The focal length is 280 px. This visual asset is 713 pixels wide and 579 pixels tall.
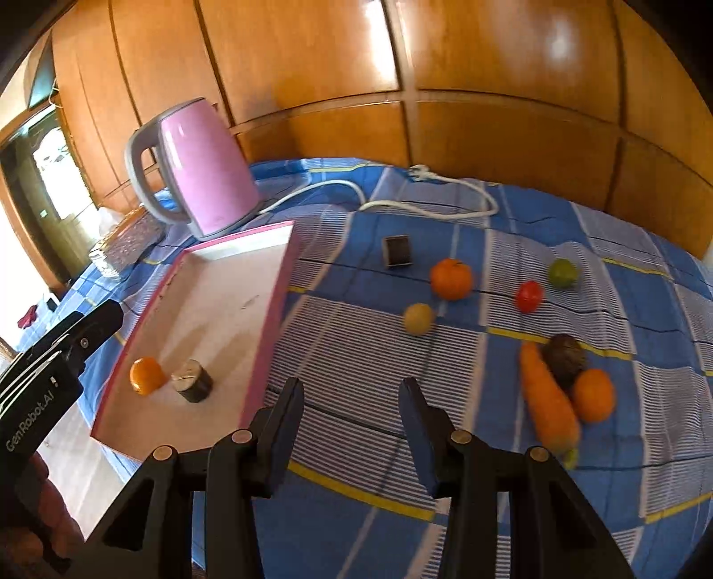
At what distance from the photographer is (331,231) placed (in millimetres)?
333

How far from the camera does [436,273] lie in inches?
9.14

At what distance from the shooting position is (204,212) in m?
0.37

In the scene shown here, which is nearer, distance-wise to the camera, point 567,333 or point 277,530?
point 277,530

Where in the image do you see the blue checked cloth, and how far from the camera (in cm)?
(357, 348), 21.9 cm

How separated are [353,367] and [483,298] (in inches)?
5.34

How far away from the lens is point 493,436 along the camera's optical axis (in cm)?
14.9

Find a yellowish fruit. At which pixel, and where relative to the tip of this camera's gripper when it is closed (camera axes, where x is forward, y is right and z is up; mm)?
[418, 319], offset (78, 52, 30)

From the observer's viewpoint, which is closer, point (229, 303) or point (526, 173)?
point (229, 303)

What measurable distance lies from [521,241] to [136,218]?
0.70 m

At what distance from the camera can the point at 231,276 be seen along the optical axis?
314 millimetres

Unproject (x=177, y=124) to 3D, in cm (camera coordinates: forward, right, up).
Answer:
(26.8, -24.9, 26.8)

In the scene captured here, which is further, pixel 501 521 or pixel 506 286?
pixel 506 286

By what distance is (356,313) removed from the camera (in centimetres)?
24.5

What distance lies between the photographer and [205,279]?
0.32 meters

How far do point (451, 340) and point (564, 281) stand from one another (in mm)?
138

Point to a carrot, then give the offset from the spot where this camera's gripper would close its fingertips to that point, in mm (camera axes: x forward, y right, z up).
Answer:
[547, 401], offset (8, 127, -23)

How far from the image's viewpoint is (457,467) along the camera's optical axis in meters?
0.07

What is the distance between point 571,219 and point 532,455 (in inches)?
15.28

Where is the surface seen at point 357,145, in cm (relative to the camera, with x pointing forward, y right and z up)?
(43.2, 1.2, 29.9)
